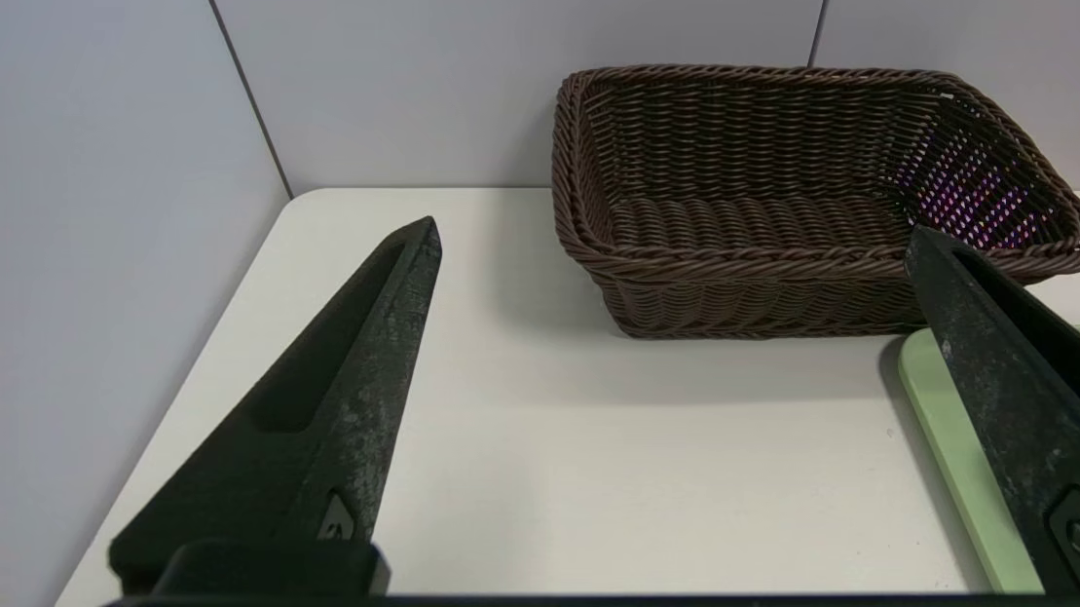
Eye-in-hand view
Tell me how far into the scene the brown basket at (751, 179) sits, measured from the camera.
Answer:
19.2 in
